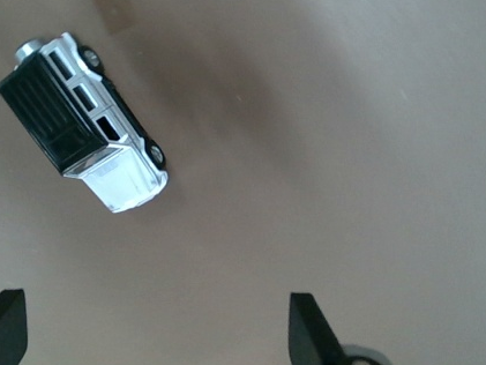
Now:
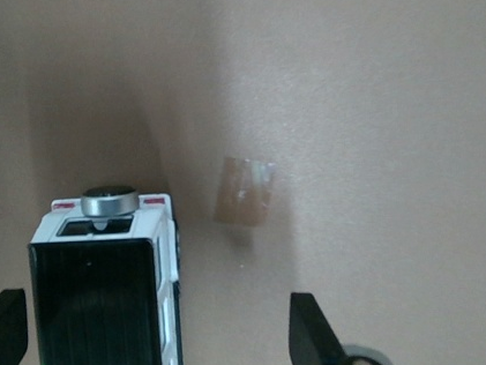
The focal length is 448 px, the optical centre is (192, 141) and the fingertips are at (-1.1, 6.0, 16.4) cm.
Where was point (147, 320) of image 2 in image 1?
[64, 94]
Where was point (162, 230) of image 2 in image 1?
[60, 47]
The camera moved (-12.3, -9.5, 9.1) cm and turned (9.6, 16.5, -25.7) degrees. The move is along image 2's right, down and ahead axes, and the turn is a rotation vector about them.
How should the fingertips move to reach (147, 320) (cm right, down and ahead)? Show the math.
Same point in image 1: (64, 94)
Lens distortion: small
With the camera's turn undone = (64, 94) rotated by (-9.6, -16.5, 25.7) degrees = (-63, 79)
Shift in y = 79 - 320 = -241 px
Pixels from centre = 79 - 141 = -62 px
Depth = (focal length · move down - pixels from centre · move ahead) / shift = (448 · (-9.5) - (-62) · 9.1) / (-241) = (-4256 - (-564.2)) / (-241) = -3691.8 / (-241) = 15.3 cm
Right of the camera = (x - centre x) · depth / focal length = (147 - 192) · 15.3 / 448 = -1.5 cm
Down from the camera = (y - centre y) · depth / focal length = (320 - 141) · 15.3 / 448 = 6.1 cm
Offset = (right, down, depth) - fingertips = (-1.5, 6.1, 15.3) - (-1.1, 6.0, 16.4) = (-0.4, 0.1, -1.1) cm
Would the fingertips close on that exact spot? yes
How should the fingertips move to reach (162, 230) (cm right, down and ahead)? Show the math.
Same point in image 1: (60, 47)
Lens distortion: small
With the camera's turn undone = (60, 47) rotated by (-9.6, -16.5, 25.7) degrees = (-41, 33)
Shift in x = -41 - 162 = -203 px
Pixels from centre = -41 - 192 = -233 px
Depth = (focal length · move right - pixels from centre · move ahead) / shift = (448 · (-12.3) - (-233) · 9.1) / (-203) = (-5510.4 - (-2120.3)) / (-203) = -3390.1 / (-203) = 16.7 cm
Right of the camera = (x - centre x) · depth / focal length = (162 - 192) · 16.7 / 448 = -1.1 cm
Down from the camera = (y - centre y) · depth / focal length = (230 - 141) · 16.7 / 448 = 3.3 cm
Offset = (right, down, depth) - fingertips = (-1.1, 3.3, 16.7) - (-1.1, 6.0, 16.4) = (0.0, -2.7, 0.3) cm
Would the fingertips close on that exact spot? no
